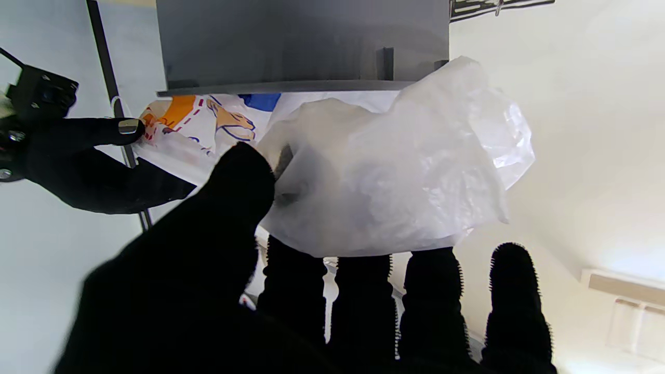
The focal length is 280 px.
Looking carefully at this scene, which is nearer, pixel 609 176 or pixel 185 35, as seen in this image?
pixel 185 35

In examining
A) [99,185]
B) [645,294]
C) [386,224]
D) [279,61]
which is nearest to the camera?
[386,224]

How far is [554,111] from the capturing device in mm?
388

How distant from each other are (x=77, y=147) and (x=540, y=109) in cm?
53.1

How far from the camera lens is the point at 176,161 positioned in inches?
9.75

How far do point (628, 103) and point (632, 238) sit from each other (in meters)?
0.169

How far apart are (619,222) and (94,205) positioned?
576mm

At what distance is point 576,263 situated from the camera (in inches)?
14.99

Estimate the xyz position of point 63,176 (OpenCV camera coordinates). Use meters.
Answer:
(-0.230, -0.011, 0.235)

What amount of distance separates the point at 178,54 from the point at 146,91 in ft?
3.157

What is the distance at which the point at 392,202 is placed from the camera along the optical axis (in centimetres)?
10.9

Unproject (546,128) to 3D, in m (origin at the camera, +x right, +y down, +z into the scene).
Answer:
(0.291, -0.085, 0.393)

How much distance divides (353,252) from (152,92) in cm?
117.1

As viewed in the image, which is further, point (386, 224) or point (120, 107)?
point (120, 107)

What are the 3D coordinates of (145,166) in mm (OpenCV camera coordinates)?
(-178, -22, 261)

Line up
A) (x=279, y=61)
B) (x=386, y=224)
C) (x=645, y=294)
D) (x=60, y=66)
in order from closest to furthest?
(x=386, y=224), (x=279, y=61), (x=645, y=294), (x=60, y=66)

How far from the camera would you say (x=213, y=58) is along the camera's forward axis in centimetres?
20.9

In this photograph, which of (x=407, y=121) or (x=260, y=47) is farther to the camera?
(x=260, y=47)

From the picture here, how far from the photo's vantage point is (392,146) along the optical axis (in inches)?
4.34

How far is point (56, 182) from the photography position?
0.771 ft

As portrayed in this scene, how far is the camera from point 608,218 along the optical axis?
357 millimetres

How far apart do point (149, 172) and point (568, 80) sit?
1.697 feet

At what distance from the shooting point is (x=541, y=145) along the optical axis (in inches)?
15.59
